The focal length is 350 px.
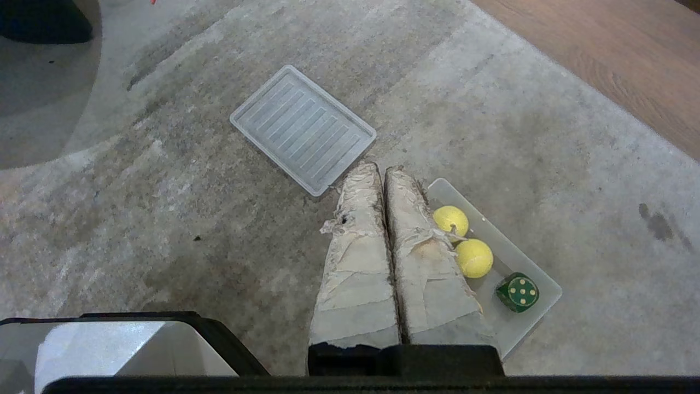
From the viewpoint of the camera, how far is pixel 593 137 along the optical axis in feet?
2.223

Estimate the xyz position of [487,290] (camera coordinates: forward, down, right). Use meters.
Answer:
(0.607, 0.158, 0.237)

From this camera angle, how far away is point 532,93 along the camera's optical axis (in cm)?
71.5

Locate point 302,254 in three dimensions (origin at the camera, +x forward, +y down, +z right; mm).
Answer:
(652, 101, -91)

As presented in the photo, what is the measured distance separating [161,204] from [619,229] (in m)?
0.868

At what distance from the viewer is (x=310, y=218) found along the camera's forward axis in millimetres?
671

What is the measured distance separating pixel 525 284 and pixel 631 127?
40.6 cm

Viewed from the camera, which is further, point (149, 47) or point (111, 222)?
point (149, 47)

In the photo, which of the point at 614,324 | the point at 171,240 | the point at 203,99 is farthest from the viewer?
the point at 203,99

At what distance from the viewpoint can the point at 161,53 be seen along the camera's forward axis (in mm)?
818

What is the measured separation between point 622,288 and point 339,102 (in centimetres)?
62.2

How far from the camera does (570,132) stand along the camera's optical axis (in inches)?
26.93

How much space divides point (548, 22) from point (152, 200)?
3.055 ft

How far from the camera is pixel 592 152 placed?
2.194 feet

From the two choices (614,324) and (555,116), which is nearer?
(614,324)

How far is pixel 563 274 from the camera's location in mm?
607

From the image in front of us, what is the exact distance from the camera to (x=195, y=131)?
748mm
